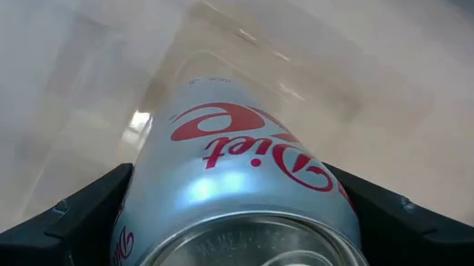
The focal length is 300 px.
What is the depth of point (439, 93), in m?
0.20
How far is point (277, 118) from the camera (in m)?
0.20
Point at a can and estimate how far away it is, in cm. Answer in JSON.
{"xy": [236, 224], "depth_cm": 6.7}
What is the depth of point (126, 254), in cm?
7.1
